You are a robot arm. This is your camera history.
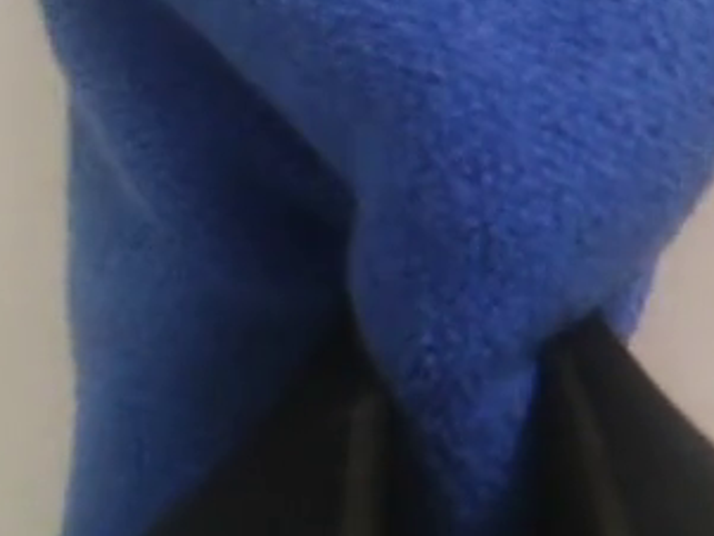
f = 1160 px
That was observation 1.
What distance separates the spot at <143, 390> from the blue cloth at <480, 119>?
4.8 cm.

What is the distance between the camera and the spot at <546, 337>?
10.3 cm.

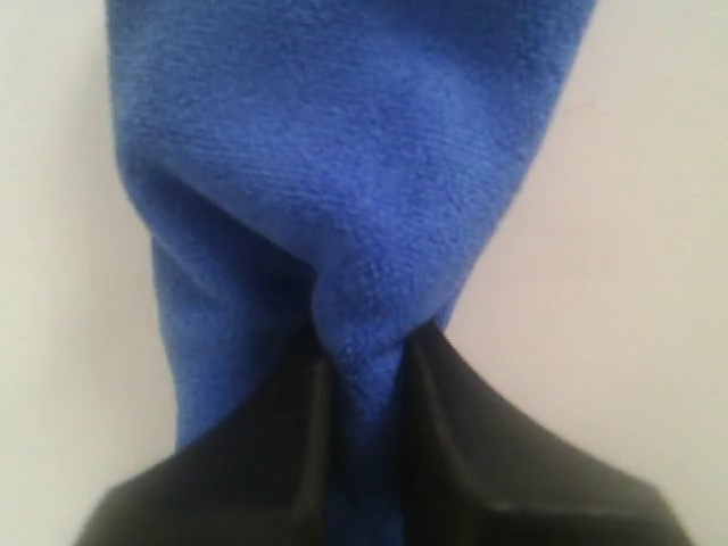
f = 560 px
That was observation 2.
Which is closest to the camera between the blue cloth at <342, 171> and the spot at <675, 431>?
The blue cloth at <342, 171>.

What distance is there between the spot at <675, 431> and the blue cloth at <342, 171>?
11.4 cm.

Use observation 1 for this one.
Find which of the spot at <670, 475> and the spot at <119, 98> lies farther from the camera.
The spot at <119, 98>.

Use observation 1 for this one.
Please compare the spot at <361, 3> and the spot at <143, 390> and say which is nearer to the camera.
The spot at <361, 3>.

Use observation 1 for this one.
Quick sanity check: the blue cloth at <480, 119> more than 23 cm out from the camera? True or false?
False.

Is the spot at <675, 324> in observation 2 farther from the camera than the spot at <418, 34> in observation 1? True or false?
True.

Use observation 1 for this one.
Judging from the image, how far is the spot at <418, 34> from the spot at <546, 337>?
2.9 cm.

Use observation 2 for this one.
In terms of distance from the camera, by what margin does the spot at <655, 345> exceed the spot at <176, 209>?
3.2 cm.

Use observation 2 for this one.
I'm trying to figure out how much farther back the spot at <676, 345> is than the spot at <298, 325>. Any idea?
2.4 cm.

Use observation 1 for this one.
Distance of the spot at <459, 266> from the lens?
9.7 cm.

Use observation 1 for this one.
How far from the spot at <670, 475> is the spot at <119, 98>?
6.2 cm.

